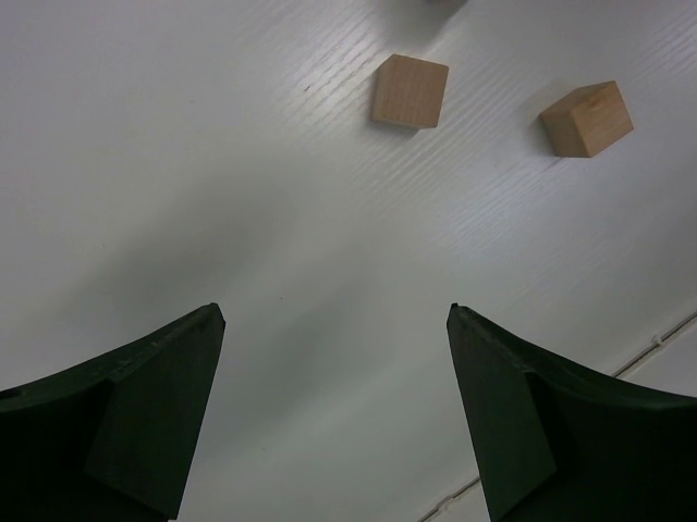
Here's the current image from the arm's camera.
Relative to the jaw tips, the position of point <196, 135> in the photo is higher.
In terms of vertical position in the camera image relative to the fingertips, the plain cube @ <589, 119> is further up.
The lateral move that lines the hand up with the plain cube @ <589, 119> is 134 millimetres to the right.
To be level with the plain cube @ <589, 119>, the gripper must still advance 120 millimetres.
